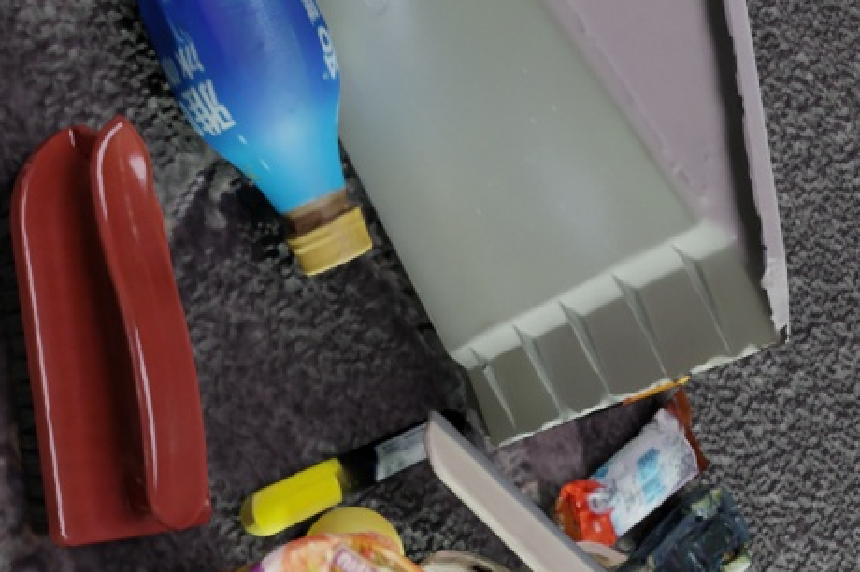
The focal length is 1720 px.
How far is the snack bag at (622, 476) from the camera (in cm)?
78.1
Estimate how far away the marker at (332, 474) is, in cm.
69.6
